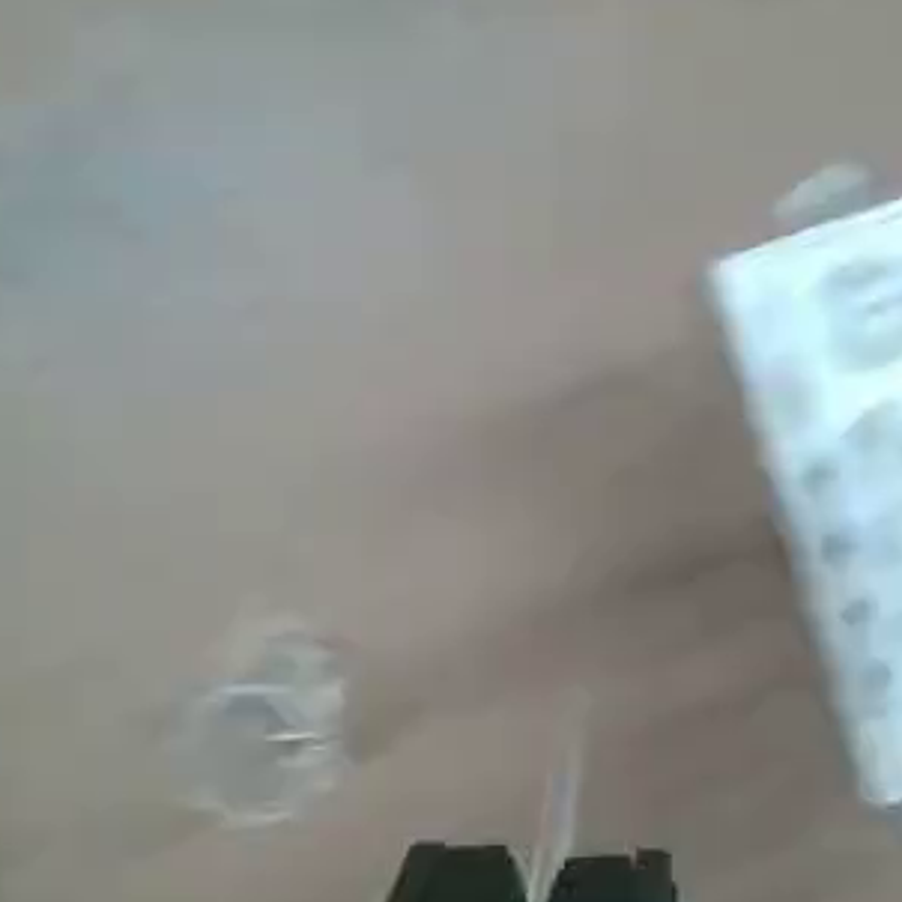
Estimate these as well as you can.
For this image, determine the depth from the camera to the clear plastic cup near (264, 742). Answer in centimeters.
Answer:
It's roughly 44.0 centimetres from the lens.
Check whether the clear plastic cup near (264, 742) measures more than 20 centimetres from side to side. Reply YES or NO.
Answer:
NO.
